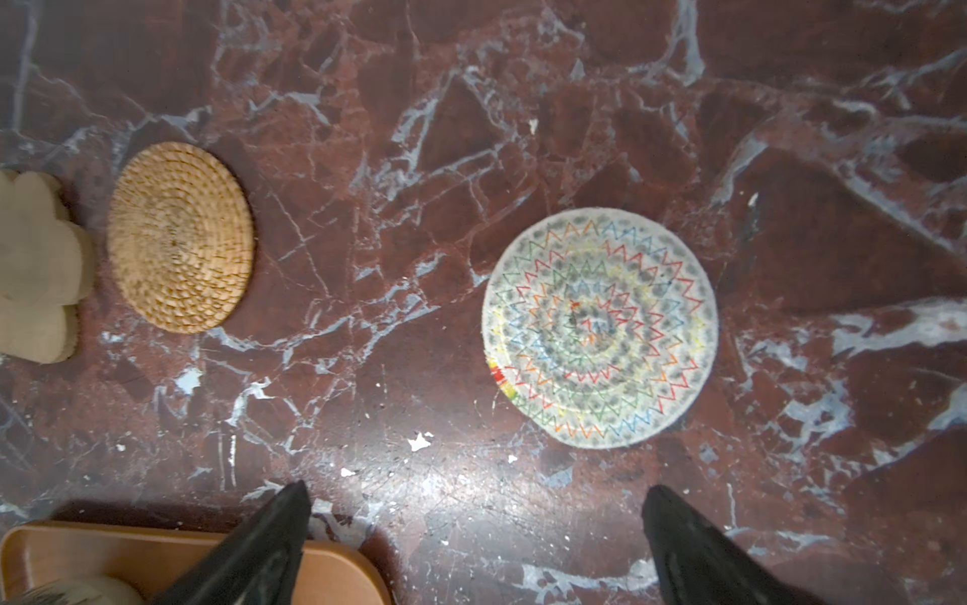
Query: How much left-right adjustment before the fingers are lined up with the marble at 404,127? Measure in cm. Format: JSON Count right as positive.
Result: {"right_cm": -3.2}
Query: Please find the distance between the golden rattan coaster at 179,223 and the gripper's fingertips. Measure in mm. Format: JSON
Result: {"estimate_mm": 227}
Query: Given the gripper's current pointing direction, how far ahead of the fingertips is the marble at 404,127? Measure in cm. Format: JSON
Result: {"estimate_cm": 13.6}
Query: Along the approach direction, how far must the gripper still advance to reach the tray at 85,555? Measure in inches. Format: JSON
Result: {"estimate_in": 3.3}
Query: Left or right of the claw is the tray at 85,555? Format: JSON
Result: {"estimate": "left"}
